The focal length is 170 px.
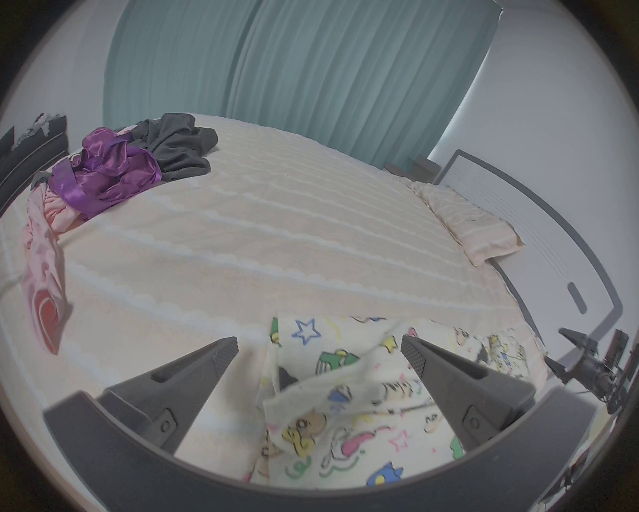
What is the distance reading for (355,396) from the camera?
0.10m

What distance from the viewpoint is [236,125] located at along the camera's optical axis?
28.77 inches

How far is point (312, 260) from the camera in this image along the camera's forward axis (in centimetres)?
23.7

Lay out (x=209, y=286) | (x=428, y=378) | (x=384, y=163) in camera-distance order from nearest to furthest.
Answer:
(x=428, y=378), (x=209, y=286), (x=384, y=163)

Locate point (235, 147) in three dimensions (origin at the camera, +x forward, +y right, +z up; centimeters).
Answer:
(46.0, -26.6, 34.5)

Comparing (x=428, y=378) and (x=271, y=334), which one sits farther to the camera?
(x=271, y=334)

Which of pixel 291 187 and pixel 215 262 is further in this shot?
pixel 291 187

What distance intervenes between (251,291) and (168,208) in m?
0.19

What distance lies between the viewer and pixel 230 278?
0.568ft

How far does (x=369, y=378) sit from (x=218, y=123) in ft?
3.68

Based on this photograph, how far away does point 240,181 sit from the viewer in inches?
12.49

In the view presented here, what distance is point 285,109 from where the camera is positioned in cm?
104.2

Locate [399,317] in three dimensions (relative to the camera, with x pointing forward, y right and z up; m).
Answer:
(0.222, 0.113, -0.085)

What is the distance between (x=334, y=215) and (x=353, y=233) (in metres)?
0.06

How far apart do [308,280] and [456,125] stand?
1826 mm

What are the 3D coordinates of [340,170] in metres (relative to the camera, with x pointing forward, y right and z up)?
(0.652, 0.089, 0.348)

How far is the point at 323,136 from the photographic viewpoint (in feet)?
3.96

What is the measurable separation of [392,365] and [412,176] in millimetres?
1747

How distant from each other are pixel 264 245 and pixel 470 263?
69.4 centimetres

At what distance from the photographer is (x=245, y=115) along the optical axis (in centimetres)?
102.9

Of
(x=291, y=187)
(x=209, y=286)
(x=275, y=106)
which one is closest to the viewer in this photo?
(x=209, y=286)

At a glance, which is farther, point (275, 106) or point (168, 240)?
point (275, 106)

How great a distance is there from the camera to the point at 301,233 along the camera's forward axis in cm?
27.0
